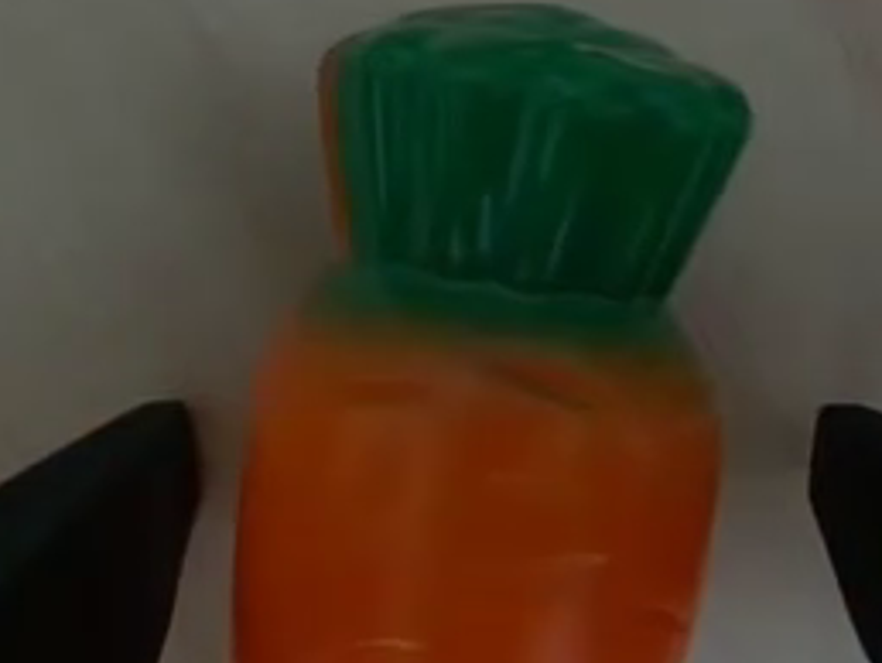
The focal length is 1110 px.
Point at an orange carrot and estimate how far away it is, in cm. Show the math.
Location: (487, 572)
Endpoints: (252, 428), (719, 468)
Size in the image = sqrt((719 - 252)**2 + (468 - 428)**2) = 469 px
True size ~ 3.5 cm
Depth = focal length * true size / size in the image = 1110 * 3.5 / 469 = 8.3 cm
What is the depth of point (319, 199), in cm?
9.9
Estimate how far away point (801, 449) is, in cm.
10.4
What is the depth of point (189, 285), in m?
0.099
